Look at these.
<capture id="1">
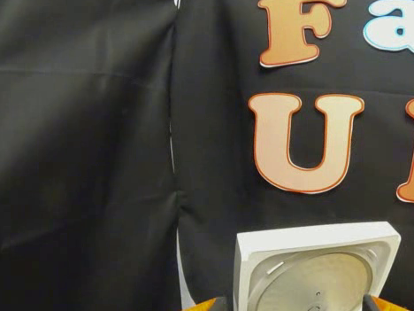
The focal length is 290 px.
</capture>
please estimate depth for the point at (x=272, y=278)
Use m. 0.302
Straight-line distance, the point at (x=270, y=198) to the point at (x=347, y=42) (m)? 0.577
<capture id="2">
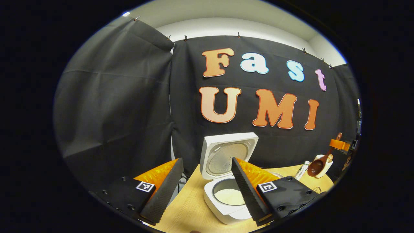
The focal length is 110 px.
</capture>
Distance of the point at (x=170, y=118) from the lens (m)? 0.917
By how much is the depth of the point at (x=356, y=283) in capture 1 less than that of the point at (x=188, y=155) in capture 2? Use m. 0.635
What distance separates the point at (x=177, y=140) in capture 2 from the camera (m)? 0.945
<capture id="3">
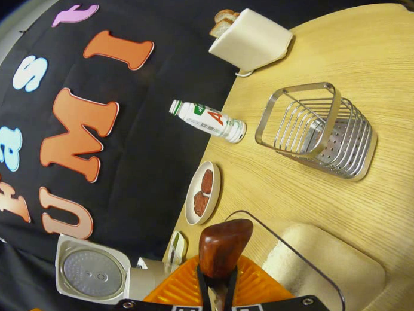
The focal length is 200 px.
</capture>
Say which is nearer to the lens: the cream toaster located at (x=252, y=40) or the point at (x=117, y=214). cream toaster located at (x=252, y=40)
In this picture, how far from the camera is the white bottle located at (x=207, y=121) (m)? 0.437
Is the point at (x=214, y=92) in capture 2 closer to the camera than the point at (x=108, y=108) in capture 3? no
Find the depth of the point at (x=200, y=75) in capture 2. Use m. 0.821
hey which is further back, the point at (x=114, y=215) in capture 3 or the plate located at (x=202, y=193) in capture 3 point at (x=114, y=215) in capture 3
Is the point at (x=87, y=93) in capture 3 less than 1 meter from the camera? yes
